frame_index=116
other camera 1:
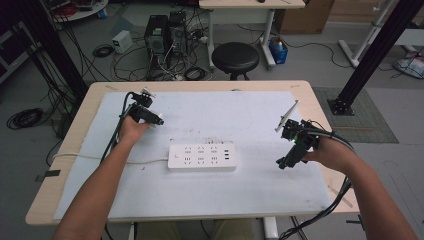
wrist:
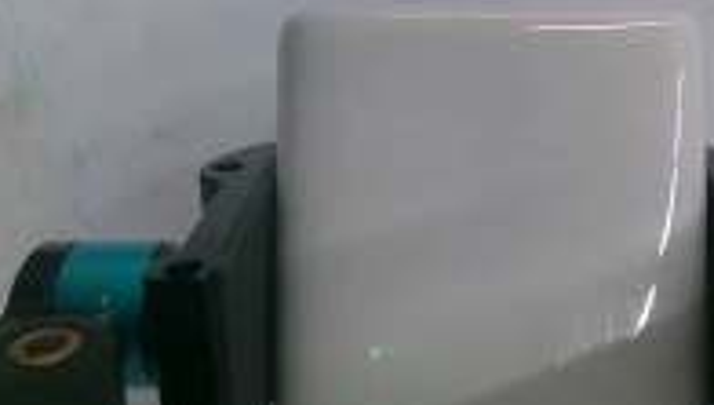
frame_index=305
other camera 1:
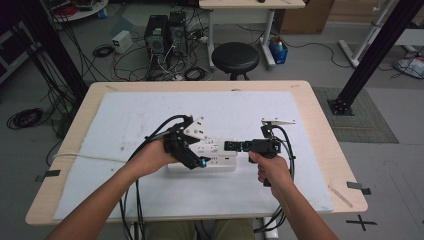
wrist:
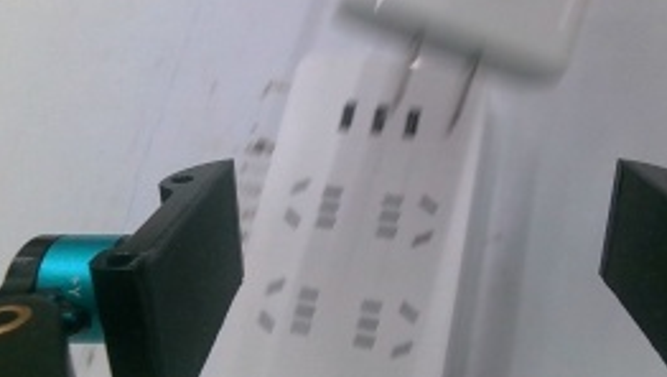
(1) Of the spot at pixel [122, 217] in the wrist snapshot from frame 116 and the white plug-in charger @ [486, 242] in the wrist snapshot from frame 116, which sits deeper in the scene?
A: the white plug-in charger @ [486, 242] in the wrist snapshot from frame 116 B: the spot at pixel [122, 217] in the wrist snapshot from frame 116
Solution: B
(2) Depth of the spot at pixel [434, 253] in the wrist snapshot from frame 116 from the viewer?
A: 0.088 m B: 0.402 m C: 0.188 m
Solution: A
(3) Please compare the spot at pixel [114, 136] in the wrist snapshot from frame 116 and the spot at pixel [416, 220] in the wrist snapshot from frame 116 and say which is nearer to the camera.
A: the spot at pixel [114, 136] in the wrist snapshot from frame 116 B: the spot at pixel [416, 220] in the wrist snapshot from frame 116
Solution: B
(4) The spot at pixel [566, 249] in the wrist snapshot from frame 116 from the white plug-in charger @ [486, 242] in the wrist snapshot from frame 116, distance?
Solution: 0.009 m
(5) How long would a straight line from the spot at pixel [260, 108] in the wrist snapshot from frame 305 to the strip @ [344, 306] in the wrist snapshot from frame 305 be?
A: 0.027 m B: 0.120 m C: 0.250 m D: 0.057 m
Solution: B
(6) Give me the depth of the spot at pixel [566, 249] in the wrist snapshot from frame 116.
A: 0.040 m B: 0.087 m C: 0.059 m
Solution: B
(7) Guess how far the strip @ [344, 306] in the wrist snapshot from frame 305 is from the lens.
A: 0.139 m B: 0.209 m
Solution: B
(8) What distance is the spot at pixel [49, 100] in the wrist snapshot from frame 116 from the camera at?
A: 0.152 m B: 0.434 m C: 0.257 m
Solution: A
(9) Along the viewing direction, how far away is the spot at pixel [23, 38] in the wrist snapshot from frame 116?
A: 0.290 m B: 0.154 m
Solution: B
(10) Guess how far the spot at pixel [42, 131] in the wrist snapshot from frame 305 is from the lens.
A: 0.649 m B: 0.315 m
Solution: B
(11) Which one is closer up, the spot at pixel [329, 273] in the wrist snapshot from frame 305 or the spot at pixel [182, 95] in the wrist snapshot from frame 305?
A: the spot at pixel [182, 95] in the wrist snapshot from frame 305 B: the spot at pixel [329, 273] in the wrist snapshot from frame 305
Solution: B
